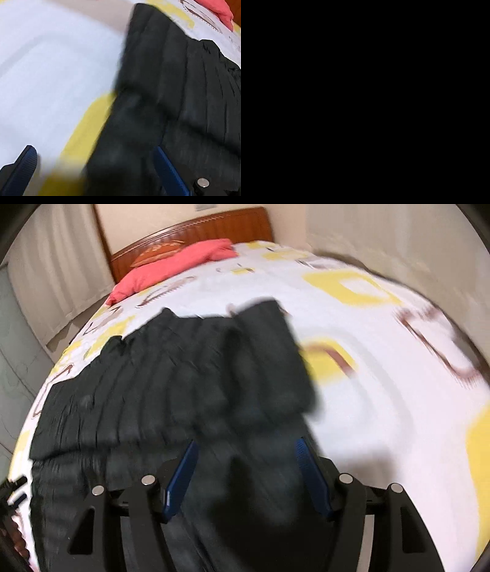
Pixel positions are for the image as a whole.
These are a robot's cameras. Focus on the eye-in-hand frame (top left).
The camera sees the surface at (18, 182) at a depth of 71 millimeters.
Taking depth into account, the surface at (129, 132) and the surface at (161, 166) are 56 millimeters apart.
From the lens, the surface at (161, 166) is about 101 millimeters away.
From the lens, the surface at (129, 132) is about 152 millimeters away.
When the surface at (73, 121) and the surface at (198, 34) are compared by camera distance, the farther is the surface at (198, 34).
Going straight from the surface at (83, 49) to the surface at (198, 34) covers 424 millimeters.
